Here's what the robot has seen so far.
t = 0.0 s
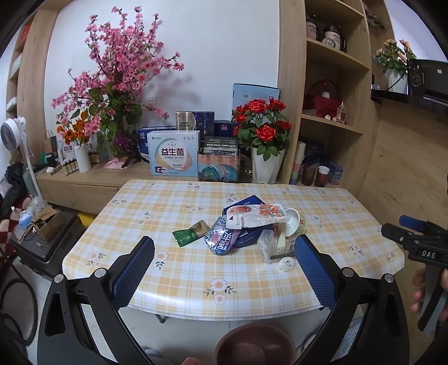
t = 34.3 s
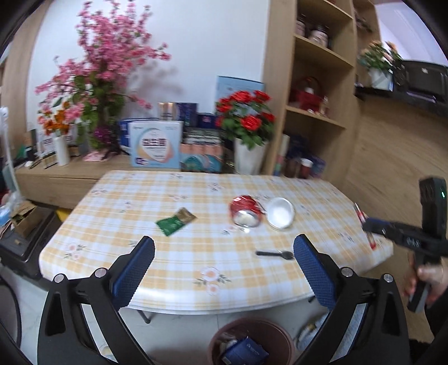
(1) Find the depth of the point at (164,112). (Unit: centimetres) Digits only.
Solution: 82.9
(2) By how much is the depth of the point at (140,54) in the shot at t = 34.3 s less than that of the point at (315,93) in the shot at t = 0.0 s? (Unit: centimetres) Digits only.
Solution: 24.7
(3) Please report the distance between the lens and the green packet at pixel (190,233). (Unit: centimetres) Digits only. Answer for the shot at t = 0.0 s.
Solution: 48.7
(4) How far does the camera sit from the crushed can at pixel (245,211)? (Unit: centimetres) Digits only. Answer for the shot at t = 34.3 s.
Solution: 46.4
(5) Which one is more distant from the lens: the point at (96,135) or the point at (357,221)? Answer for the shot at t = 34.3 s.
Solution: point at (96,135)
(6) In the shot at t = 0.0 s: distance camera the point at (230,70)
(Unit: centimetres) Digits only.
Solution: 89.0
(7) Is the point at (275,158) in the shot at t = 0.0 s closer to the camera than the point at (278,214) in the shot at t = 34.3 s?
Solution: No
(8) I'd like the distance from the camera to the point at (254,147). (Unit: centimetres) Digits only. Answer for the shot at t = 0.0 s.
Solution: 79.2
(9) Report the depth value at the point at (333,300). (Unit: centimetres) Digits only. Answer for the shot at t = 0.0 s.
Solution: 5.6
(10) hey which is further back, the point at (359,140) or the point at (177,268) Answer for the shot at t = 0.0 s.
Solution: point at (359,140)
